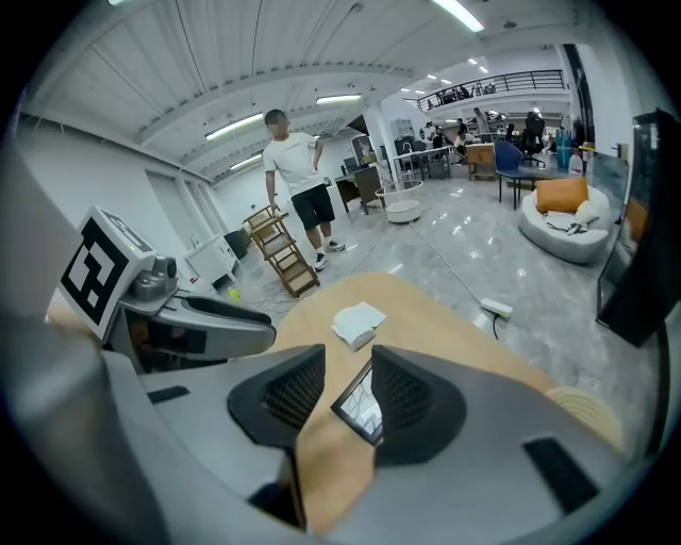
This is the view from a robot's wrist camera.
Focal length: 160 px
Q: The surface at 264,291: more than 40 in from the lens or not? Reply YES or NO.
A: YES.
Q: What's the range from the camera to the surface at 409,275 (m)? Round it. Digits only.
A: 1.18
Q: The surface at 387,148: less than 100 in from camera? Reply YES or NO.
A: NO.
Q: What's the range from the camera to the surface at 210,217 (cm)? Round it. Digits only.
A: 370
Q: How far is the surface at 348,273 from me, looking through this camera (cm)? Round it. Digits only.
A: 148
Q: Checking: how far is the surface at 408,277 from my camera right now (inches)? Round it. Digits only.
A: 46
